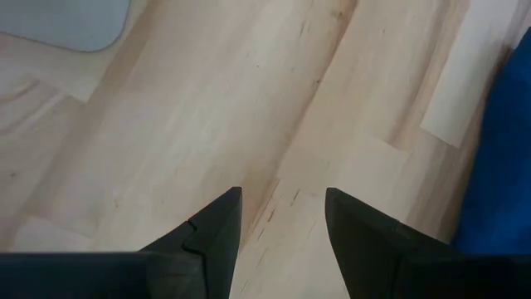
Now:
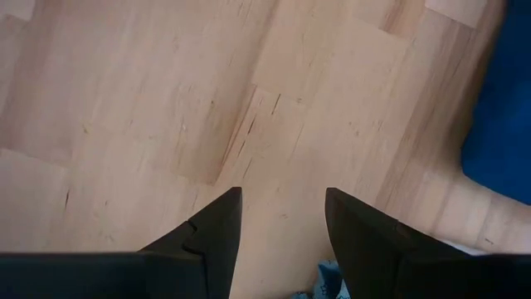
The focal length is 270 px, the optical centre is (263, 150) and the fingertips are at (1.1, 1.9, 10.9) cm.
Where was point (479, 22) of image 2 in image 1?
[461, 144]
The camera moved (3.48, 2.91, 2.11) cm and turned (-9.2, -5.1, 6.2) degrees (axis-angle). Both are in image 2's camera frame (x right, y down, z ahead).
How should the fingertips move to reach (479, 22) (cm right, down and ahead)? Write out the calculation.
Match in image 1: (461, 144)
Lens distortion: small
With the camera's turn undone = (461, 144) rotated by (9.2, 5.1, -6.2) degrees = (502, 73)
Disparity in y = 73 - 22 = 51 px
Pixels from centre = 73 - 150 = -77 px
Depth = (focal length · move down - pixels from centre · move ahead) / disparity = (270 · 2.91 - (-77) · 2.11) / 51 = (785.7 - (-162.47)) / 51 = 948.17 / 51 = 18.6 cm
Right of the camera ≈ 15.1 cm
Down from the camera ≈ -8.9 cm
Offset = (right, down, depth) - fingertips = (15.1, -8.9, 18.6) - (1.1, 1.9, 10.9) = (14.0, -10.8, 7.7) cm
Between the fingers? no
